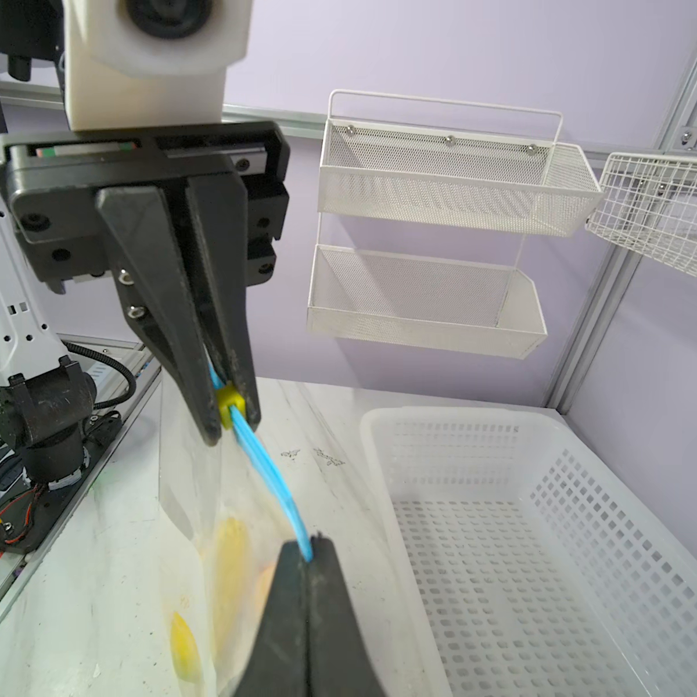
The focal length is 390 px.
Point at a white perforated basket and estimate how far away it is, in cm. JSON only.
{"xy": [397, 298], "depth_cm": 65.4}
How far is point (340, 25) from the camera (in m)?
0.527
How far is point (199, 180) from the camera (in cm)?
13.3
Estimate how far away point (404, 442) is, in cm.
48.9
